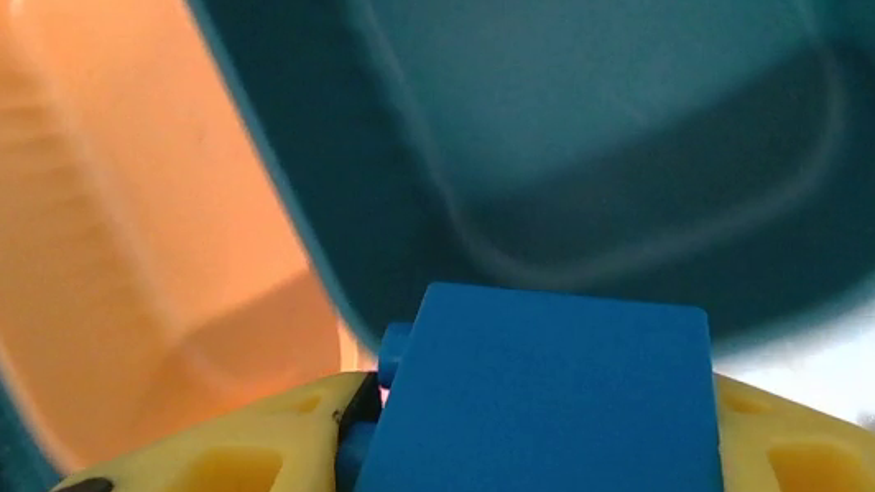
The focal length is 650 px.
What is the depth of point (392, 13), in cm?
22.9
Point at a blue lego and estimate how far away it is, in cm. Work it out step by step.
Position in the image: (546, 422)
Edge pixels: (380, 418), (716, 418)
Apparent size = 716 − 380 = 336 px
True size ≈ 3.4 cm
Distance from the camera = focal length × true size / apparent size = 650 × 3.4 / 336 = 6.6 cm
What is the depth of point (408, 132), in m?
0.229
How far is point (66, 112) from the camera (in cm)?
29.2
